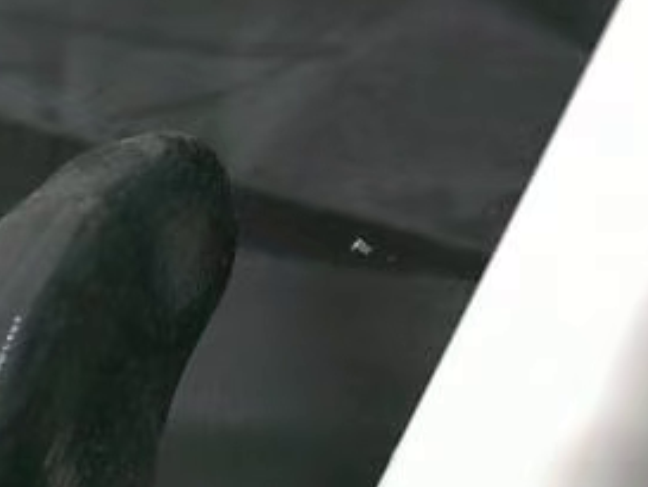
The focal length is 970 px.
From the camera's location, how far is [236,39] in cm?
17.7

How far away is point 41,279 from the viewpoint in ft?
0.226

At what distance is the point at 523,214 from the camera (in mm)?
112

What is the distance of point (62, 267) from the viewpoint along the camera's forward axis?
0.230 feet

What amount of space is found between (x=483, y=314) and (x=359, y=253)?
3.5 centimetres

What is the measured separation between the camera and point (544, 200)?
0.110m

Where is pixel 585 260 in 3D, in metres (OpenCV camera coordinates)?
(0.028, 0.002, 0.103)

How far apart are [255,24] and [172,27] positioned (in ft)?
0.069

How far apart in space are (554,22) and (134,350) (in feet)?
0.296

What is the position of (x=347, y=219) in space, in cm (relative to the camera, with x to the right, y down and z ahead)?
(0.4, -0.4, 14.5)

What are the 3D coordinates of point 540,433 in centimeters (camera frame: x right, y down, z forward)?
(2.2, 1.9, 10.0)

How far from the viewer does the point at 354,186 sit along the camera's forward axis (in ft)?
0.484

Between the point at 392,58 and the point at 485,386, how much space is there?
0.222 feet

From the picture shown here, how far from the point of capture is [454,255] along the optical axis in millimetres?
134

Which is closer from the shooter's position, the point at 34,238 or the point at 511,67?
the point at 34,238

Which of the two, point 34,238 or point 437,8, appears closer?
point 34,238

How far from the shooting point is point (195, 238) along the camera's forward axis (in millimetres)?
95

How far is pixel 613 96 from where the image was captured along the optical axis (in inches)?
4.29

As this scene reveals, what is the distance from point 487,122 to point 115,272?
7.8cm
